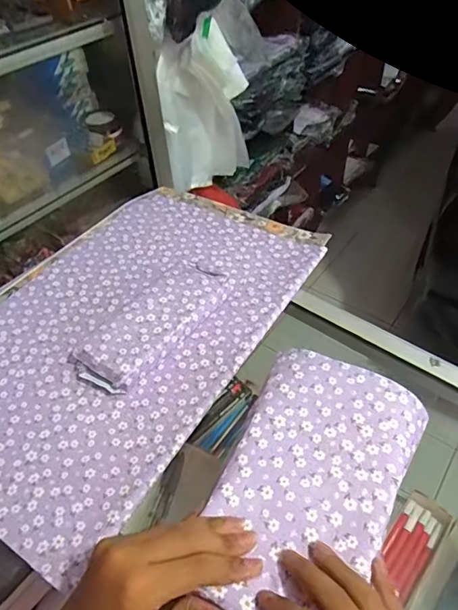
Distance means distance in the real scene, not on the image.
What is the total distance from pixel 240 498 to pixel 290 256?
361 millimetres

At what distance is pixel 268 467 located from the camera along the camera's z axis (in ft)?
1.241

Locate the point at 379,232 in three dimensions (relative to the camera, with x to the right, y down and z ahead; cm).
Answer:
(70.5, -33.9, 213.8)

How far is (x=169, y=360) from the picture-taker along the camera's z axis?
1.727 feet

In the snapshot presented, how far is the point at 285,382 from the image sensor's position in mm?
436

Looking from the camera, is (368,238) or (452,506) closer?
(452,506)

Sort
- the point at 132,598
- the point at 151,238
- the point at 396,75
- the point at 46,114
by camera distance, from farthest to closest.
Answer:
1. the point at 396,75
2. the point at 46,114
3. the point at 151,238
4. the point at 132,598

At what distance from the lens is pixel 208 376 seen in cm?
50.3

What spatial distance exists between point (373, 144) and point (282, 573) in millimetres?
2186

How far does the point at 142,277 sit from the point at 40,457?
263mm

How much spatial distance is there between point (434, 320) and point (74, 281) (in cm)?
109.1

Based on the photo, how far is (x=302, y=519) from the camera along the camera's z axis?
0.351 m

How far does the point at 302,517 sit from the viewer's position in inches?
13.89

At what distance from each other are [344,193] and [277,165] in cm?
70.2

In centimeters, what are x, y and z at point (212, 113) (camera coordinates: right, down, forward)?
(-3.5, -40.1, 95.9)

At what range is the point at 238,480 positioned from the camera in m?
0.371

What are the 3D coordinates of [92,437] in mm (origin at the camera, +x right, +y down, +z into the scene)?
(-137, 134, 463)

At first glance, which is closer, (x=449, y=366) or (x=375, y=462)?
(x=375, y=462)

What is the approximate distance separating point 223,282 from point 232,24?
58.8 cm

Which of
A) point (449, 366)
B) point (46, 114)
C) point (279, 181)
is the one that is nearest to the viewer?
point (449, 366)

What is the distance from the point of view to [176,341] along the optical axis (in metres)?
0.535

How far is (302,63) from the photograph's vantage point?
1314 millimetres

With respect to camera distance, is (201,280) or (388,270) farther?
(388,270)
